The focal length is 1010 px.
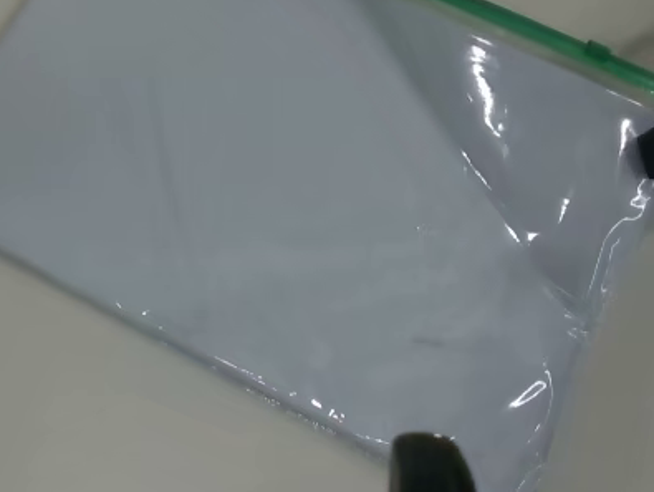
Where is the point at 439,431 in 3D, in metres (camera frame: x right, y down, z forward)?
(0.052, 0.085, 0.468)

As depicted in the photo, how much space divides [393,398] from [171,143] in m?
0.157

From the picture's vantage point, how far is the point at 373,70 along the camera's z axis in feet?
1.687

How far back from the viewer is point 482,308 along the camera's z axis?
493 millimetres

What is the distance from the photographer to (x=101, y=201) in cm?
45.5

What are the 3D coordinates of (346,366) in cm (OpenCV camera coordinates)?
(0.9, 5.6, 46.5)

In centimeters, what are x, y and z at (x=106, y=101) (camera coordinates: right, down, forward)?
(-10.3, -6.7, 47.0)

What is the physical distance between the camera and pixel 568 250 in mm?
512

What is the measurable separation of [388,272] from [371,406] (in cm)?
6.5

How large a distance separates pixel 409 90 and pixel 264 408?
7.04 inches

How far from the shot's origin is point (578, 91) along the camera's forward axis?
53.6cm

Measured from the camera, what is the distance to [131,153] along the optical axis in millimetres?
466

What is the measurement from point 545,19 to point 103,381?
0.969 ft

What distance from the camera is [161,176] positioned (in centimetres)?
46.7

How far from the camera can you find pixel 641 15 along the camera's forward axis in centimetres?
55.8

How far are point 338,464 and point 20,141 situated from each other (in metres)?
0.204

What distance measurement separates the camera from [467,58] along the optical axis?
1.737ft

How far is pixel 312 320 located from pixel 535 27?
0.200m
